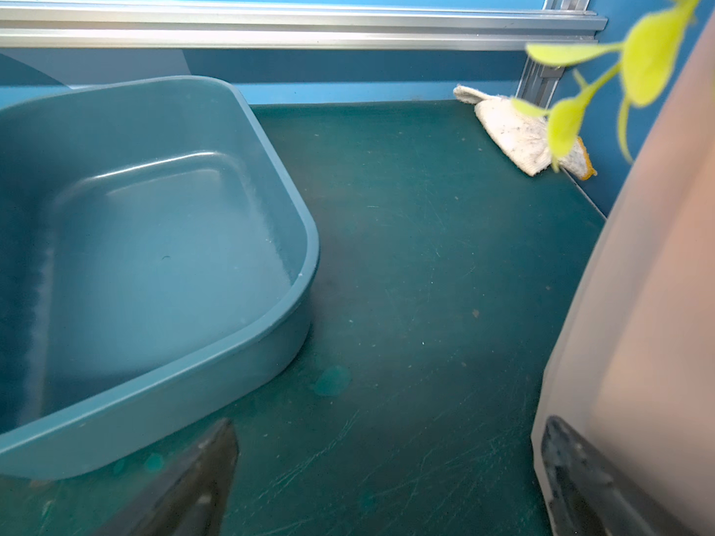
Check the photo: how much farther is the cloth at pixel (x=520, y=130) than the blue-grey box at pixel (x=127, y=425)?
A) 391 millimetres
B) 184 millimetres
B
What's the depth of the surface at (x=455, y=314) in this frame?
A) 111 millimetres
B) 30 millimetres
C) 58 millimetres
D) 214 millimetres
D
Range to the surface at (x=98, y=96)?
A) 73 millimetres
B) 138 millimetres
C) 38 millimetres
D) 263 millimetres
D
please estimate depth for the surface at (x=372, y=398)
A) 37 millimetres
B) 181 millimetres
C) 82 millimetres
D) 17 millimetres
B
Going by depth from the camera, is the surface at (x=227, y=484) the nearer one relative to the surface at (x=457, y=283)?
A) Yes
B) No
A
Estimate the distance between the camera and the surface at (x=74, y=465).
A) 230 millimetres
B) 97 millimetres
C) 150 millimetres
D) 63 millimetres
C
